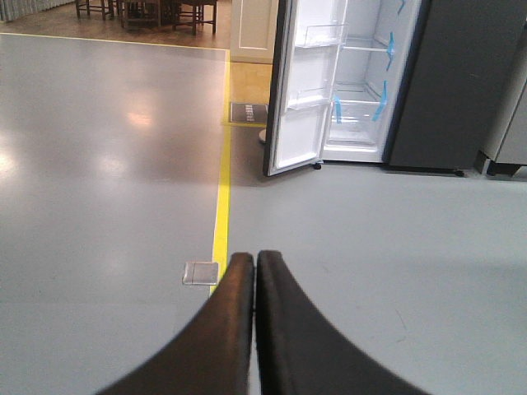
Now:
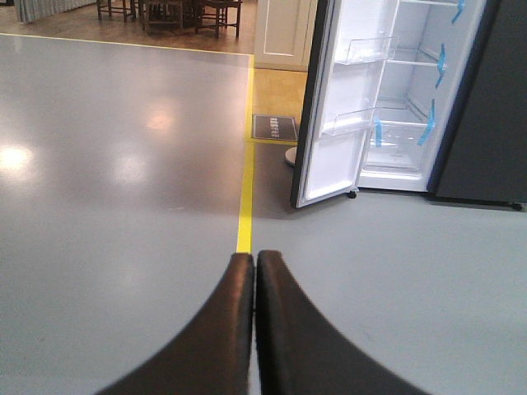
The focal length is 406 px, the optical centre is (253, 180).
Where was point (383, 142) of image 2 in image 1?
[343, 119]
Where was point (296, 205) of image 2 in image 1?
[267, 173]
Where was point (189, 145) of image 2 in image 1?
[171, 128]
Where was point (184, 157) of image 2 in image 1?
[166, 139]
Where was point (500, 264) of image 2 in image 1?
[440, 216]
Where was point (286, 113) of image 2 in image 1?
[261, 100]
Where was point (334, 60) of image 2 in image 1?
[294, 44]
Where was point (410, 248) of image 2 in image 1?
[365, 206]
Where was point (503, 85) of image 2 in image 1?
[441, 65]
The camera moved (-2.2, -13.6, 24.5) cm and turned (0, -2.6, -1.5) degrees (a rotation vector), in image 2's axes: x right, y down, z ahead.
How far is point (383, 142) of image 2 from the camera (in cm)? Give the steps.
Match in image 1: (343, 119)
Lens distortion: small
With the camera's turn undone = (343, 119) rotated by (0, 2.6, 1.5) degrees = (364, 121)
Shift in y = 121 − 142 = -21 px
Pixels from centre = 121 − 180 = -59 px
Depth = (focal length × move down − pixels from centre × move ahead) ÷ shift = (406 × (-13.6) − (-59) × 24.5) ÷ (-21) = (-5521.6 − (-1445.5)) ÷ (-21) = -4076.1 ÷ (-21) = 194.1 cm
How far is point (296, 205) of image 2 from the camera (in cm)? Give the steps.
Match in image 1: (267, 173)
Lens distortion: small
With the camera's turn undone = (267, 173) rotated by (0, 2.6, 1.5) degrees = (286, 174)
Shift in y = 174 − 205 = -31 px
Pixels from centre = 174 − 180 = -6 px
Depth = (focal length × move down − pixels from centre × move ahead) ÷ shift = (406 × (-13.6) − (-6) × 24.5) ÷ (-31) = (-5521.6 − (-147)) ÷ (-31) = -5374.6 ÷ (-31) = 173.4 cm
